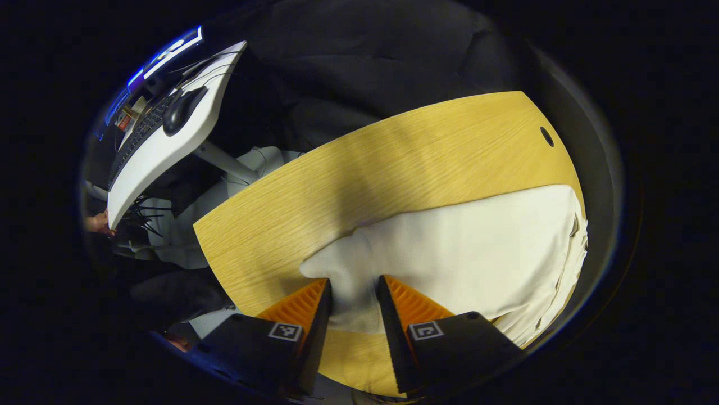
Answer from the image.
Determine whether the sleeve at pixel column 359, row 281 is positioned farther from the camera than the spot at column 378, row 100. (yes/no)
No.
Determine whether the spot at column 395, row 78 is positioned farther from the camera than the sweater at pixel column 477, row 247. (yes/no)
Yes.
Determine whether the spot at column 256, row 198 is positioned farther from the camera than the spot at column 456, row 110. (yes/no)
No.
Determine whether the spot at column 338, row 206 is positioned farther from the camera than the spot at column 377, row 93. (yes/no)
No.
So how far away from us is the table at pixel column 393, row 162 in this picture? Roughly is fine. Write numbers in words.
Fifteen centimetres.
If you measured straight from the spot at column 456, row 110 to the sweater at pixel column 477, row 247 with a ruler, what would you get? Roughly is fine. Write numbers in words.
Eighteen centimetres.
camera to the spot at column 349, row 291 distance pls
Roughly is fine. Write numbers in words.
Thirteen centimetres.
